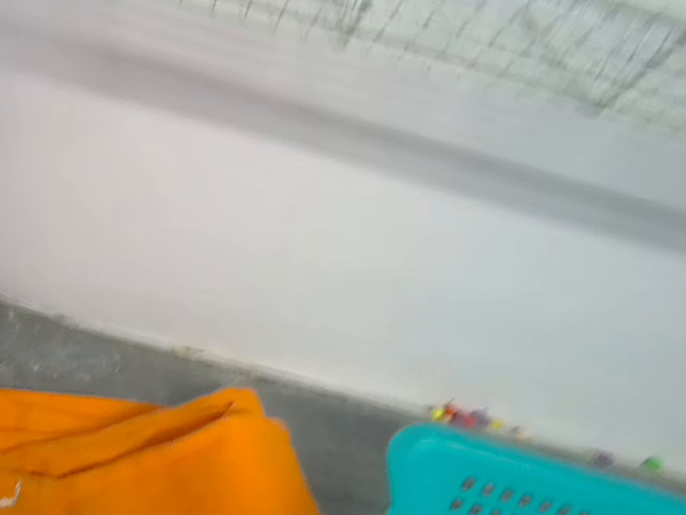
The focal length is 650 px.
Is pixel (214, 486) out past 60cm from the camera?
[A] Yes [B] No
B
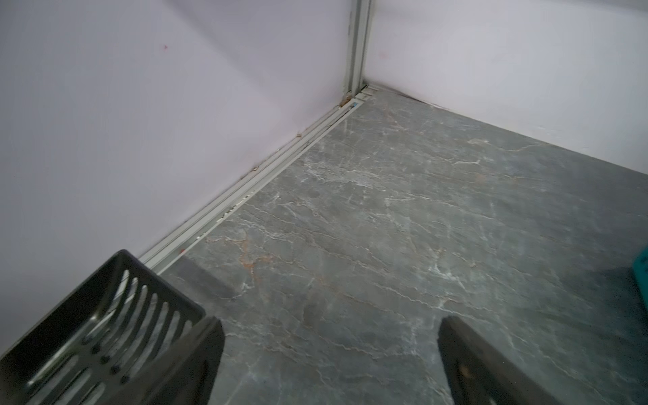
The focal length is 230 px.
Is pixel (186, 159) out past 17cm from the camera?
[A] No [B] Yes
B
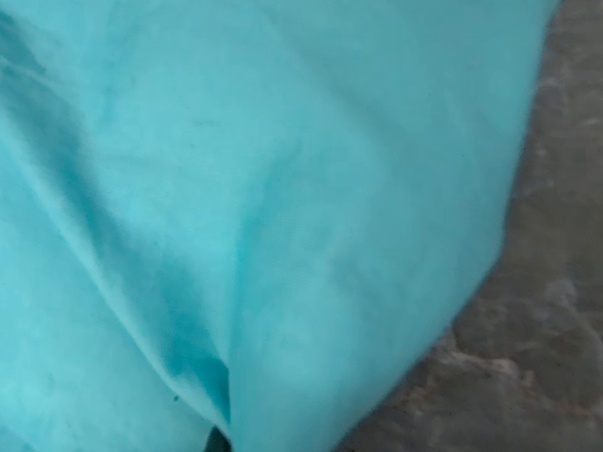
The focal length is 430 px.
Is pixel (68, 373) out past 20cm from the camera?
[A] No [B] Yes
A
